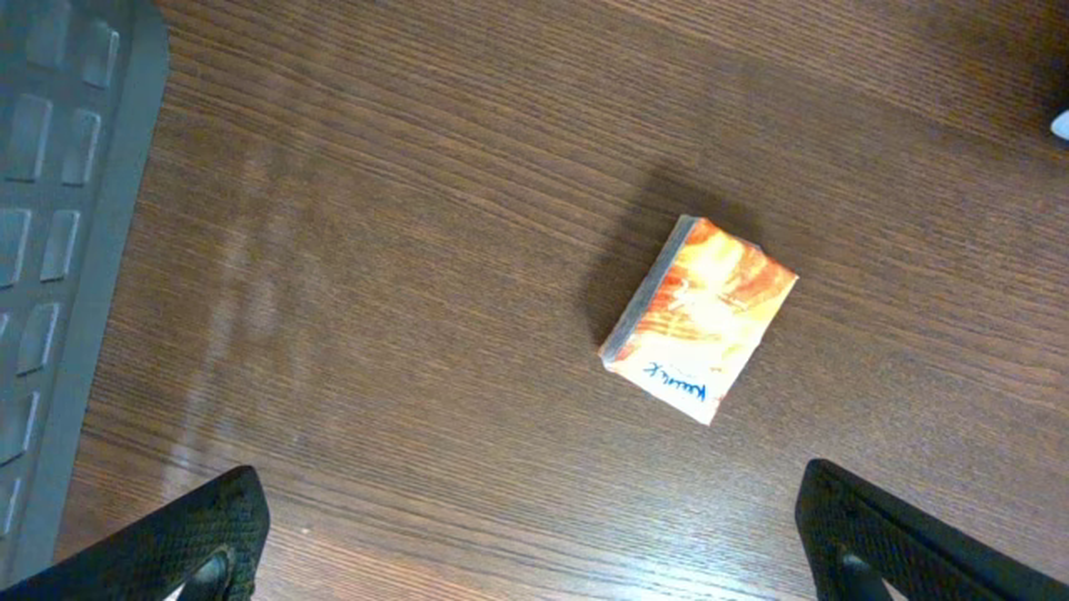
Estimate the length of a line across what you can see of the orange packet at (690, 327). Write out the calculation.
Physical span ≈ 7.3 cm
Edge pixels: (650, 393), (743, 241)
Span in the image = sqrt((743 - 650)^2 + (393 - 241)^2) = 178 px
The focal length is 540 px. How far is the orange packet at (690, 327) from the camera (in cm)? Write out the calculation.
Distance = focal length * physical span / span in the image = 540 * 7.3 / 178 = 22.1 cm
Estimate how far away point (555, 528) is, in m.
0.264
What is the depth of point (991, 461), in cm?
25.9
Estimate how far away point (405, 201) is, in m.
0.248
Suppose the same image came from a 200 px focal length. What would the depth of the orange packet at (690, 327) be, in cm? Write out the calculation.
Distance = focal length * physical span / span in the image = 200 * 7.3 / 178 = 8.2 cm
